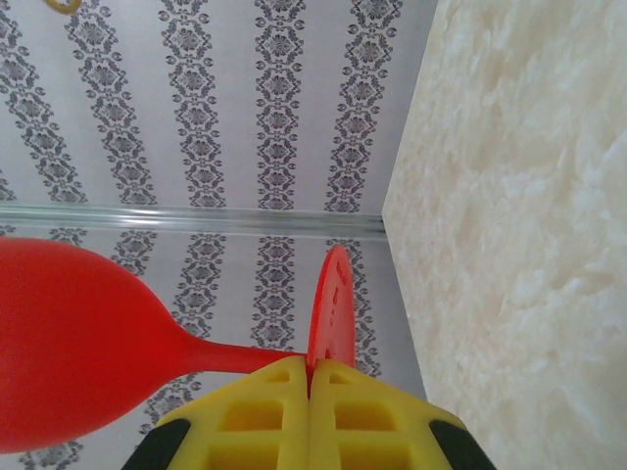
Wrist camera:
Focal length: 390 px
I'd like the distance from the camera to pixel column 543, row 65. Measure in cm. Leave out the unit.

28.4

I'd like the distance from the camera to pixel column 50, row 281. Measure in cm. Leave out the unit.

12.6

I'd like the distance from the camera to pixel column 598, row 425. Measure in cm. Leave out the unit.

22.7

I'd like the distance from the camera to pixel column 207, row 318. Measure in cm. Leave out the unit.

63.5

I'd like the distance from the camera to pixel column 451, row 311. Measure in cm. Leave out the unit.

42.8

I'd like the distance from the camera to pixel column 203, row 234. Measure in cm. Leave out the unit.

76.8

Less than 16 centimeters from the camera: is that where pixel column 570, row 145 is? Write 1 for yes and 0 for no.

0

